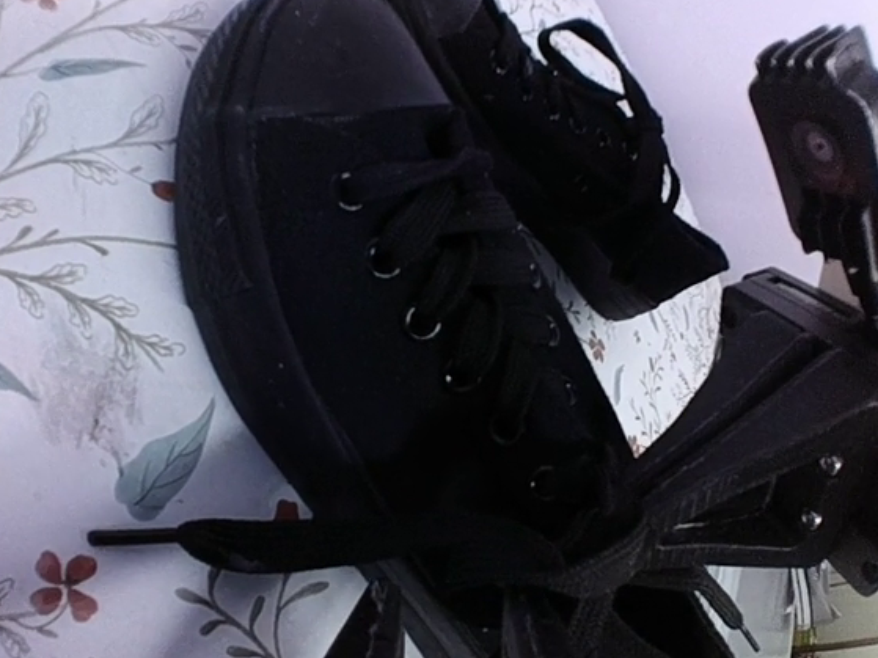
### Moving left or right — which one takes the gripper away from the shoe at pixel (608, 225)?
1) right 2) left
2

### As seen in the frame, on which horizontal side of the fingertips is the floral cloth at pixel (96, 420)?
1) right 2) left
2

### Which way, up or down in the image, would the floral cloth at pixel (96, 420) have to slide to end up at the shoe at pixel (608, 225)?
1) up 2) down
1

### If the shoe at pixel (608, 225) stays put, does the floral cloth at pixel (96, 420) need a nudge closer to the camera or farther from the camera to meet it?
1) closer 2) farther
2

